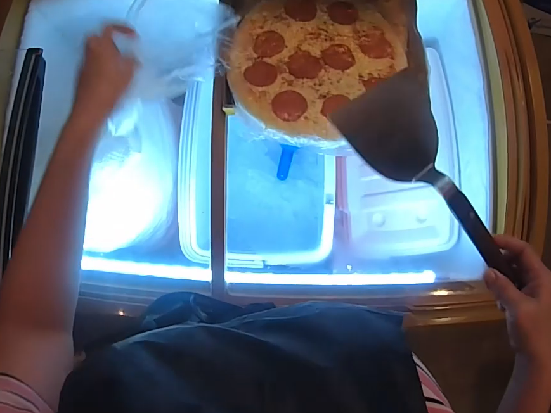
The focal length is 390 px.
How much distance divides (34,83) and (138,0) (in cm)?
22.0

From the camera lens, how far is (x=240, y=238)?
0.947m

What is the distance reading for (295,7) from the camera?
1.555 ft

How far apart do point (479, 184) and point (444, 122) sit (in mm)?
168

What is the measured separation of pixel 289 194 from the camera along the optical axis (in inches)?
38.66

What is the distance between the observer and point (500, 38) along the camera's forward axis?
0.507 metres

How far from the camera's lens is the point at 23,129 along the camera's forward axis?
0.465 meters

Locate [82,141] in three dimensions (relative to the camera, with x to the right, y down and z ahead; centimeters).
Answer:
(-17.3, -5.8, 31.9)

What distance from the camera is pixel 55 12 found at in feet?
2.002

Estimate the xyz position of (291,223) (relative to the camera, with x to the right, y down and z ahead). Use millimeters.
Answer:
(40, 41, 957)

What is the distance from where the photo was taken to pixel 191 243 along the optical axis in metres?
0.740

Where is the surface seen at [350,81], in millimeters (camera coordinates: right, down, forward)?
(92, -152, 455)

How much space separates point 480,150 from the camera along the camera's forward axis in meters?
0.592

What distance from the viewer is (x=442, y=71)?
0.719m

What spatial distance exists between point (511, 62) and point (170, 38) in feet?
1.641
